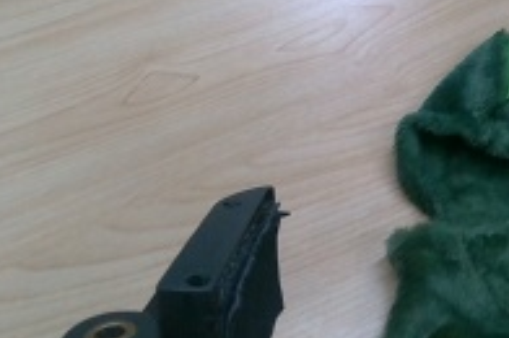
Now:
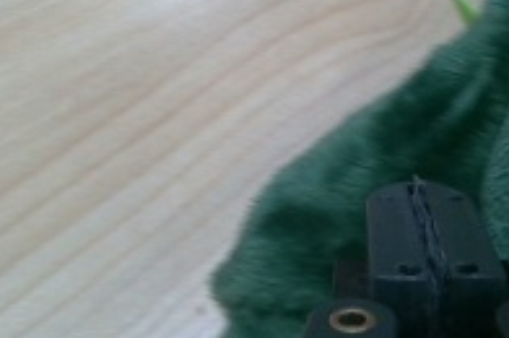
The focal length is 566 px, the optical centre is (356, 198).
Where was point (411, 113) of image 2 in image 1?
moved
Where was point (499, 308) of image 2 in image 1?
on the gripper
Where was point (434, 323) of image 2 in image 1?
moved
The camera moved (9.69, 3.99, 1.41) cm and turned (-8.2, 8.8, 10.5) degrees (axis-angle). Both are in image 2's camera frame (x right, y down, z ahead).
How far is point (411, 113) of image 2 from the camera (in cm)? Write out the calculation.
In image 1: it moved, so can't triangulate
Estimated depth ≈ 10.7 cm
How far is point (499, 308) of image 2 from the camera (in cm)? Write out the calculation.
In image 1: it moves with the camera, so can't triangulate
Estimated depth ≈ 7.4 cm
